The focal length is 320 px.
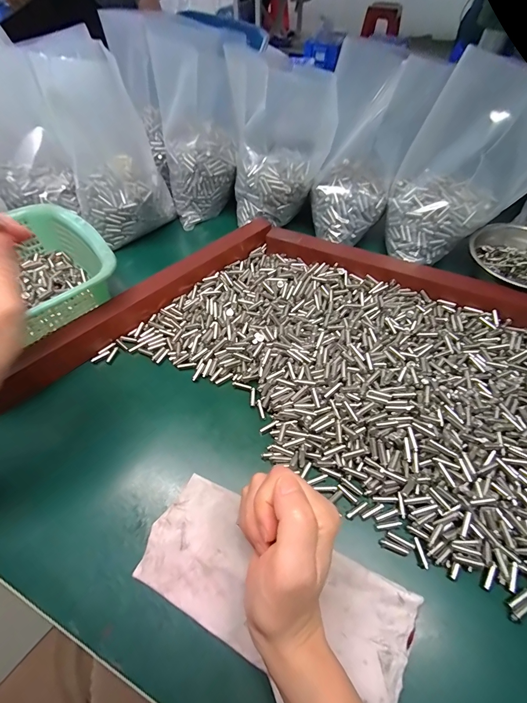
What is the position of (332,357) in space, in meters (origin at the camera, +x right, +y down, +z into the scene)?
(0.073, 0.007, 0.340)

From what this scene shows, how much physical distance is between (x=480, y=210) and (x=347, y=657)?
49.1 centimetres

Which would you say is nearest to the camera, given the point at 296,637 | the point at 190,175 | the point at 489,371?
the point at 296,637

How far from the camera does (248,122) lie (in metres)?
0.431

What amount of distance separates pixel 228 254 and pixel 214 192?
13.6 cm

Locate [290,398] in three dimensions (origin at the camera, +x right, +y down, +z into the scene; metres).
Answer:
(0.026, 0.046, 0.315)

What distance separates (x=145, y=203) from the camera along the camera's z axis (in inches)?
17.93

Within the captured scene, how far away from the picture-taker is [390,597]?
23.0 cm

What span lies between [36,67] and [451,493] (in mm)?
628

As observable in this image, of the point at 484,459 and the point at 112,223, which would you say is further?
the point at 112,223

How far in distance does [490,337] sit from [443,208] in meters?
0.167

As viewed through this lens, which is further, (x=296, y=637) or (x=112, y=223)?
(x=112, y=223)

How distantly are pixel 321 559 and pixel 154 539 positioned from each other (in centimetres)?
15.1

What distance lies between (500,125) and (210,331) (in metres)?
0.378

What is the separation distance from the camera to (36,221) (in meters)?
0.436

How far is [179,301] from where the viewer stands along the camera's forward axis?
41.1 centimetres

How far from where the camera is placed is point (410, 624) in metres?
0.222

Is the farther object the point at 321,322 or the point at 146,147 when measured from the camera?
the point at 146,147

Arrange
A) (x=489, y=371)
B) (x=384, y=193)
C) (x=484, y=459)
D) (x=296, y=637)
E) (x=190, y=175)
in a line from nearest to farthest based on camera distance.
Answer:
(x=296, y=637)
(x=484, y=459)
(x=489, y=371)
(x=384, y=193)
(x=190, y=175)

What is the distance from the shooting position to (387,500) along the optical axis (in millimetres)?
272

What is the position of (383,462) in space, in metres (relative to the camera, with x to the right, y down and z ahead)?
(0.105, 0.097, 0.282)

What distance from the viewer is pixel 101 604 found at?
234 millimetres

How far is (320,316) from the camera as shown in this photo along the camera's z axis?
0.397 meters
